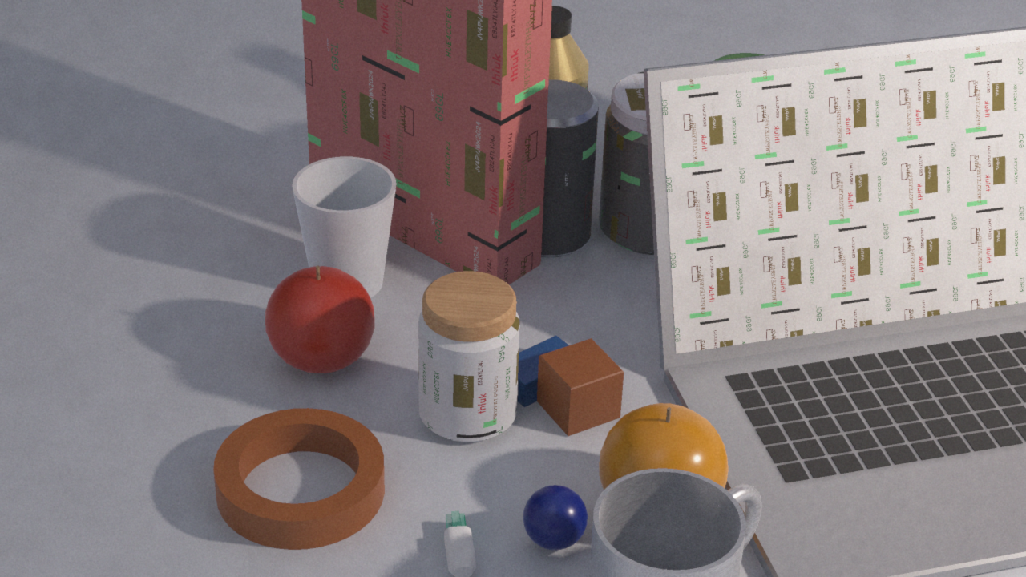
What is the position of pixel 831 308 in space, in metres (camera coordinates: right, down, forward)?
(0.224, 0.014, 1.268)

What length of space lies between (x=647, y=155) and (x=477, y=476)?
29.3cm

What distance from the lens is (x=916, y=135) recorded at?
4.119 ft

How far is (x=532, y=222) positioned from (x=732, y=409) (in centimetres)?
22.0

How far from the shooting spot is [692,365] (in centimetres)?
125.1

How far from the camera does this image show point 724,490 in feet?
3.42

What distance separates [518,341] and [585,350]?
0.201 ft

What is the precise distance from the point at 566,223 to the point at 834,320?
0.708ft

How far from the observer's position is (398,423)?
1.21 m

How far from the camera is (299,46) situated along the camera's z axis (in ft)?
5.35

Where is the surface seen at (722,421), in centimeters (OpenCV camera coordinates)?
(14.0, 8.9, 120.3)

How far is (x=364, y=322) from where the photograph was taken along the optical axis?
1.23 metres

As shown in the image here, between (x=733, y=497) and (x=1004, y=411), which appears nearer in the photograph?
(x=733, y=497)

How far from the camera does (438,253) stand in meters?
1.36

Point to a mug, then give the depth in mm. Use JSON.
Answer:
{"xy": [672, 526], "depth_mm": 1079}

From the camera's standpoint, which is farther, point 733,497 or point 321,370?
point 321,370

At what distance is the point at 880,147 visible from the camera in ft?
4.10

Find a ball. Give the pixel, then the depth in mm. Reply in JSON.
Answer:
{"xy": [555, 517], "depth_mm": 1092}
